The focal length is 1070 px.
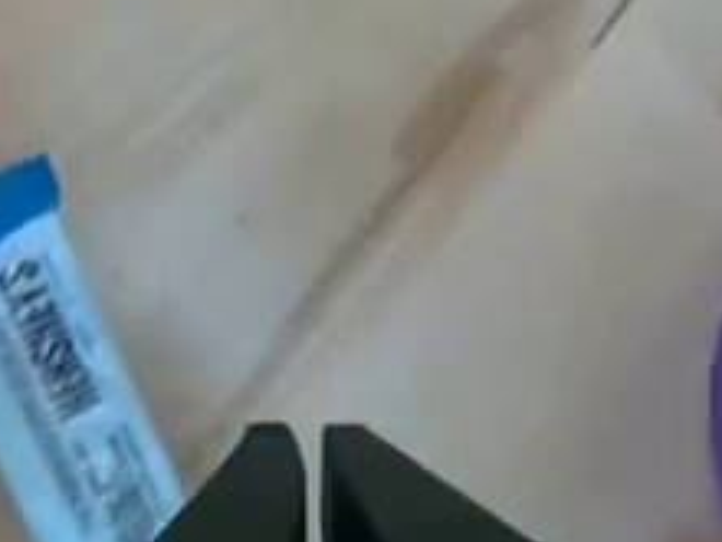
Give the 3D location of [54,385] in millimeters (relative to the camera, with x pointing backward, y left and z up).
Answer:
(-193, 57, -21)

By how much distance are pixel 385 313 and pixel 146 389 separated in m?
0.054

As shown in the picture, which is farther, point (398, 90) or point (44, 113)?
point (398, 90)

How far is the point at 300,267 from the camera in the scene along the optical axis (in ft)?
0.729

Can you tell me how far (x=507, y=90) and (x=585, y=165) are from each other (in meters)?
0.026

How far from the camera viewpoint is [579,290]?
24.8 centimetres

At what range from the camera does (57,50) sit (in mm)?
203

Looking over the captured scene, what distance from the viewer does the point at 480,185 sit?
0.239 metres

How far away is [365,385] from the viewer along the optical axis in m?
0.227

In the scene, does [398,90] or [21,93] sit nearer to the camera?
[21,93]

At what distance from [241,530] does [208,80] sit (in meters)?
0.149

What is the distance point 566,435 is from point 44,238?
0.407ft

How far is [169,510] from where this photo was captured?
0.202 m

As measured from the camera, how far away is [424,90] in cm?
23.4

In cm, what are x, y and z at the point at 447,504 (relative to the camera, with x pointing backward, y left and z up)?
(-8.7, -0.7, -1.9)

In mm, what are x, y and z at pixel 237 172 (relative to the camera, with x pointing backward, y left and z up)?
(-217, 26, 20)

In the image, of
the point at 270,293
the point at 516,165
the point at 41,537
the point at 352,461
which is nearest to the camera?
the point at 352,461

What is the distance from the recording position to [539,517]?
9.57 inches

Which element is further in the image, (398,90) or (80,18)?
(398,90)

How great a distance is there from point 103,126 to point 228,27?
33mm

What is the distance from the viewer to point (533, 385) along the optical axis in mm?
243

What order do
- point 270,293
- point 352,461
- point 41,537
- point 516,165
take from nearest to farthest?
point 352,461 → point 41,537 → point 270,293 → point 516,165

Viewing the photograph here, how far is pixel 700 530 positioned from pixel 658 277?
6.0 cm
